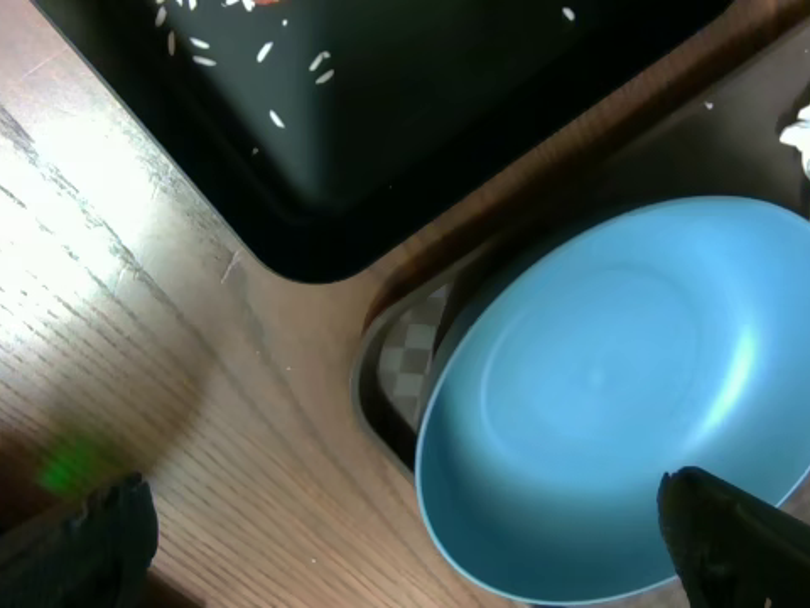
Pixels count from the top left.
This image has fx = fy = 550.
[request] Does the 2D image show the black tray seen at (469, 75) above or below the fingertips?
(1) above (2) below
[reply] (1)
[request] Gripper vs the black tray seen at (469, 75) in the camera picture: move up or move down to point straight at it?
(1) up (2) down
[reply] (1)
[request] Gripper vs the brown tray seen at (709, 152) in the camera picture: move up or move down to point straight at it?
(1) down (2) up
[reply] (2)
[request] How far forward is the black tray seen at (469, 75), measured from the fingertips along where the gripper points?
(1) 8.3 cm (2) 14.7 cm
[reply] (2)
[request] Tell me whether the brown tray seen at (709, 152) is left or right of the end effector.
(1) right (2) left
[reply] (1)
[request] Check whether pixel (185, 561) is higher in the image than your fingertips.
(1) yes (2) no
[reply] (2)
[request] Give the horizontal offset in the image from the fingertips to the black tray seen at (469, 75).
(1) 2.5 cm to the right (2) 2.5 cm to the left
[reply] (1)
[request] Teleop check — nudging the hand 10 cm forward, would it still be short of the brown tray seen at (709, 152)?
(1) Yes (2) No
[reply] (1)
